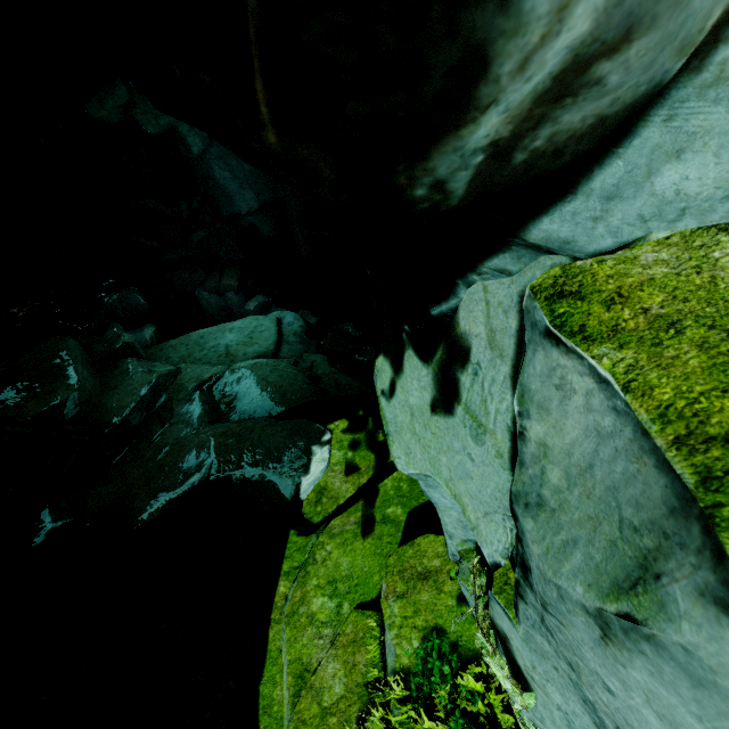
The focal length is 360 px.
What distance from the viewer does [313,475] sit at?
734 cm

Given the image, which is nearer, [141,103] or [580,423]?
[580,423]

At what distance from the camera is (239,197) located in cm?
1839

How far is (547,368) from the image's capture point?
116cm

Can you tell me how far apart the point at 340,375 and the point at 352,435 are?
324 cm

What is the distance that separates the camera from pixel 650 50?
546mm

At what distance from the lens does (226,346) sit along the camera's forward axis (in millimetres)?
12750

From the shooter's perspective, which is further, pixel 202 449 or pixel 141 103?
pixel 141 103

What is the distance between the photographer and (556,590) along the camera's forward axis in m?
1.24

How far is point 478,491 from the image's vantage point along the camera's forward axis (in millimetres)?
2338

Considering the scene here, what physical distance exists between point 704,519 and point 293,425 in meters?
8.19

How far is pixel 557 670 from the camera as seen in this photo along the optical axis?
1734mm

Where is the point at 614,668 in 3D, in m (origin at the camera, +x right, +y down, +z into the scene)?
(0.73, 0.88, 1.06)

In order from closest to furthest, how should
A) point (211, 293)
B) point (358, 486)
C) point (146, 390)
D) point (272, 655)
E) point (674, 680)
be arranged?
point (674, 680), point (272, 655), point (358, 486), point (146, 390), point (211, 293)

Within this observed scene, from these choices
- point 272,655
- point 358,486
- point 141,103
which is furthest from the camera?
point 141,103

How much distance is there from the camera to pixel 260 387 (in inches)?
407

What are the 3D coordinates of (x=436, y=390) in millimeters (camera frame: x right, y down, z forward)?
(516, 183, 2602)

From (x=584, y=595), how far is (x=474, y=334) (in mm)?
1378

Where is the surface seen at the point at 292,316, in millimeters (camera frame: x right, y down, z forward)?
(-2733, -1829, 13773)

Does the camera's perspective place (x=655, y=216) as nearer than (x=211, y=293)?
Yes

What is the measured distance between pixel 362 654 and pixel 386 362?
3960mm

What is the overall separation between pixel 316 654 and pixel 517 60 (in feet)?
20.7

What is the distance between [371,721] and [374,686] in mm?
295
